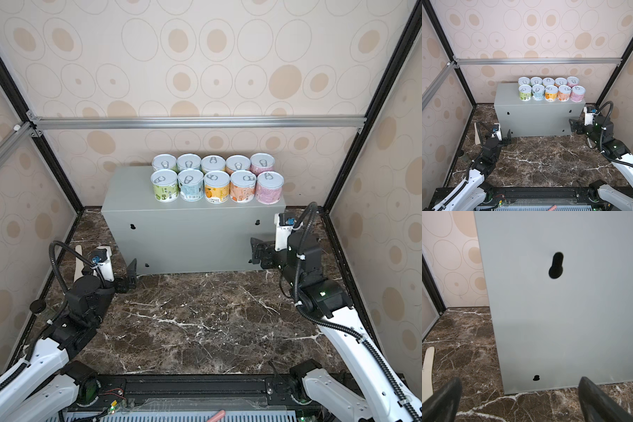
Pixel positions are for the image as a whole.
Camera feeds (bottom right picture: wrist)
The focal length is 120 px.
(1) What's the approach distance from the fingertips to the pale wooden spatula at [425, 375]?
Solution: 16.0 centimetres
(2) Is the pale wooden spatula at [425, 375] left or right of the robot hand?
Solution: left
